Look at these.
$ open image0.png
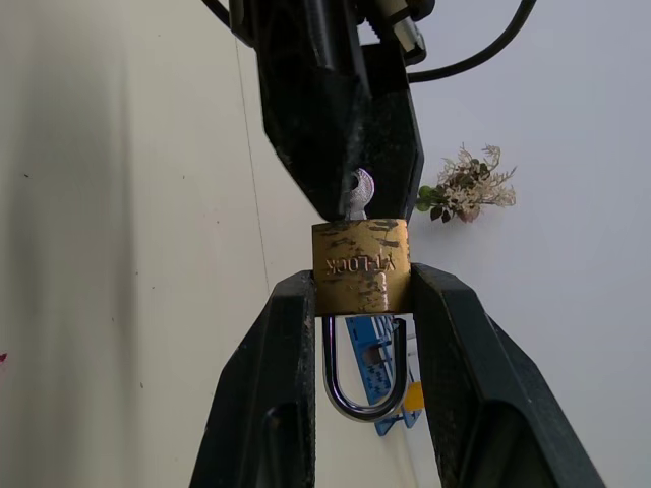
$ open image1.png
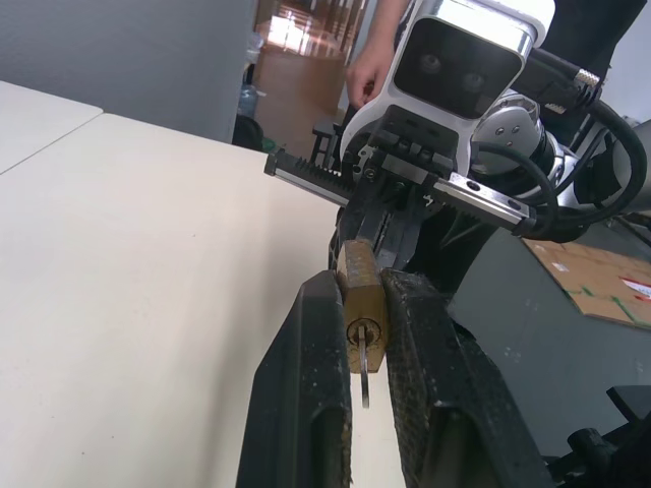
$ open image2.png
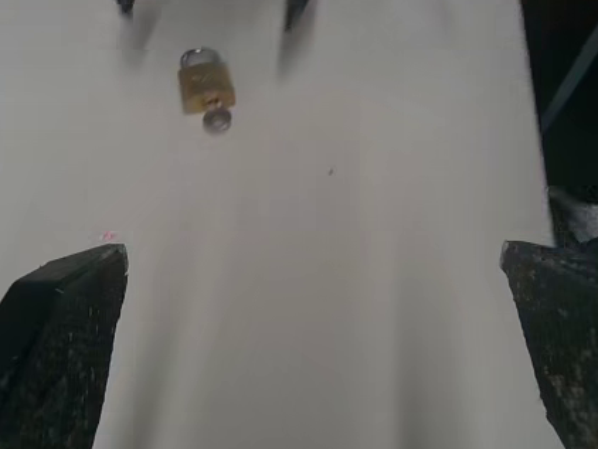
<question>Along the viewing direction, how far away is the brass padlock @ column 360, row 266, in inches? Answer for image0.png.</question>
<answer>Around 3.8 inches.</answer>
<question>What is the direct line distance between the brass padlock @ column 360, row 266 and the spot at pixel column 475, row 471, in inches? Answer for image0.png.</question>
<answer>About 1.9 inches.</answer>
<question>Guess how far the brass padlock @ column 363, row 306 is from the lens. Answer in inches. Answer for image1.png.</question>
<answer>That's 3.6 inches.</answer>
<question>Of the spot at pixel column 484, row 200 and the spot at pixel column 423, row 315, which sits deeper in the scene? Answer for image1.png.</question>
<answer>The spot at pixel column 484, row 200 is farther.</answer>
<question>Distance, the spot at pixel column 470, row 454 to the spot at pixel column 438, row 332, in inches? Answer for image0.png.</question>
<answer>It's about 0.8 inches.</answer>
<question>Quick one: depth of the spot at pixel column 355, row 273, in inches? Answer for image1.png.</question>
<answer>Looks like 3.7 inches.</answer>
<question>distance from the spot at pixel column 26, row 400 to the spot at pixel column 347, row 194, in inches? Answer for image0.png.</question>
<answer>Around 5.8 inches.</answer>
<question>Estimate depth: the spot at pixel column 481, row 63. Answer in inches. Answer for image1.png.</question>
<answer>The depth is 5.4 inches.</answer>
